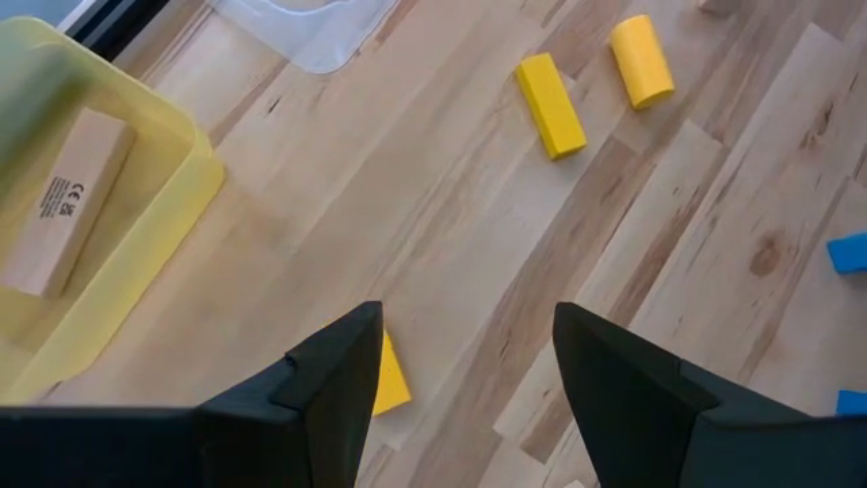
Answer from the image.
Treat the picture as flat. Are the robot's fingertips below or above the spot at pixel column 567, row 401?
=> above
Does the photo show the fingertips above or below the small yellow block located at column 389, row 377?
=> above
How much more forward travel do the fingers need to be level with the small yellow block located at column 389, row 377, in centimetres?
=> around 14.0 cm
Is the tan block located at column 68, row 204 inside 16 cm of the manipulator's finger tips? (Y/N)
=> N
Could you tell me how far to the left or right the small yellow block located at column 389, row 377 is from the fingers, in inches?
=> left by 1.6 in
